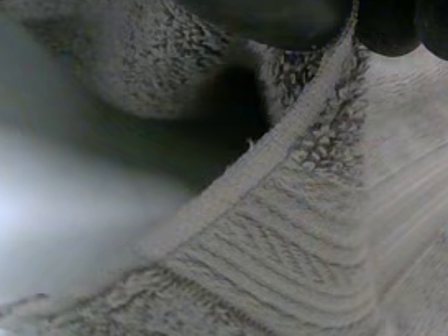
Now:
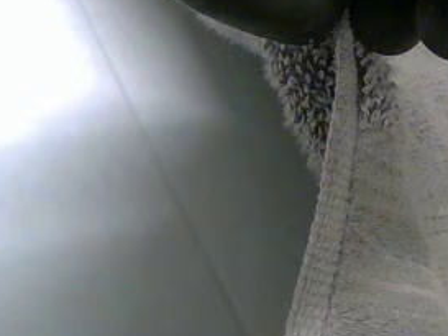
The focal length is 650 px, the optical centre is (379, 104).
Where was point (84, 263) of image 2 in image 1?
out of view
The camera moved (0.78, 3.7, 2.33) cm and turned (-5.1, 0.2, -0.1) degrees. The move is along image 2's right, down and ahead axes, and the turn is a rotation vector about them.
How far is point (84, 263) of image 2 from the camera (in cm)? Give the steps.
In image 1: out of view, so can't triangulate
Depth ≈ 15.7 cm
